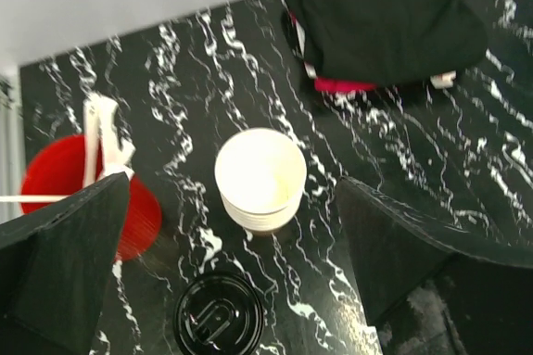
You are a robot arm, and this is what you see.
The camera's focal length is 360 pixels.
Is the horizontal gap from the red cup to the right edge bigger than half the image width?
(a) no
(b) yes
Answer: (b) yes
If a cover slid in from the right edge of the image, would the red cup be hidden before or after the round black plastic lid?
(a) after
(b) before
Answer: (a) after
